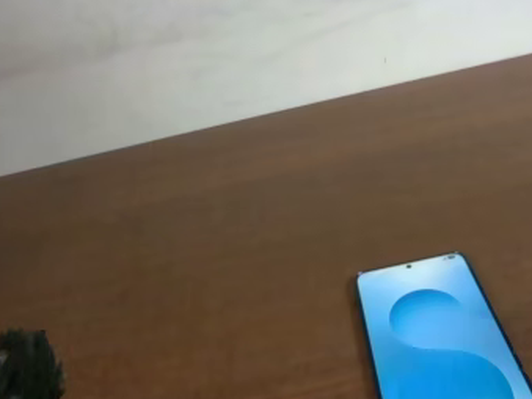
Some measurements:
Is the phone at [454, 387] found on the right side of the jaws from the camera's view? (Y/N)
Answer:
Y
up or down in the cam view to aim at the phone at [454, 387]
Use a full sentence.
Answer:
To aim directly at the phone at [454, 387], the end effector must shift, in its own camera frame, down.
how far till the fingertips are even with the phone at [454, 387]
Give it in centimeters. Use a full sentence.
Answer:
The phone at [454, 387] lies ahead of the gripper tips, along the gripper axis, by 11.5 centimeters.
